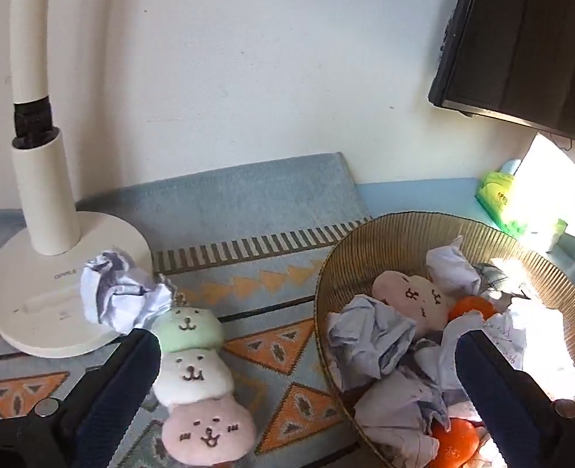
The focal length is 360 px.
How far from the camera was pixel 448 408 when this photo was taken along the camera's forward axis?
6.81 inches

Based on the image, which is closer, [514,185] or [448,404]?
[448,404]

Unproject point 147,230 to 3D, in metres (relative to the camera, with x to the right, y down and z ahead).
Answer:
(-0.136, -0.003, 0.328)

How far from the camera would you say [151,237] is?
323 millimetres

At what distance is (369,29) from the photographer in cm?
33.8

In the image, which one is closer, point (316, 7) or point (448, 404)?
point (448, 404)

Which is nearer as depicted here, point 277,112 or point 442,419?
point 442,419

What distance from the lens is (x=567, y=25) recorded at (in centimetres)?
30.6

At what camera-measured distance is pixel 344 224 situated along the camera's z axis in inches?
15.54

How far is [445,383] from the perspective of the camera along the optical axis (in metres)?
0.167

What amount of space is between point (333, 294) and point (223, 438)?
0.115 metres

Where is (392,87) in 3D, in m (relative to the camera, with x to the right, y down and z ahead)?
(0.130, -0.182, 0.403)

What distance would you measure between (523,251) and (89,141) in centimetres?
43.4

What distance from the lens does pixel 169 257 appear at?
0.309m

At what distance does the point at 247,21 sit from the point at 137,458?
0.357 meters

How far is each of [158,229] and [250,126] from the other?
0.143 meters

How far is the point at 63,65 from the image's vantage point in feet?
0.786

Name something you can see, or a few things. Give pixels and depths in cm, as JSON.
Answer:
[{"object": "pink plush", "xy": [410, 298], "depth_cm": 22.2}, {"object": "ribbed amber bowl", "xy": [425, 225], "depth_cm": 30.0}, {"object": "white desk lamp", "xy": [43, 191], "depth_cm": 22.5}, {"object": "plush skewer toy", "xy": [193, 382], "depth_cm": 19.1}, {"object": "dark screen", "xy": [540, 17], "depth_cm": 28.1}]
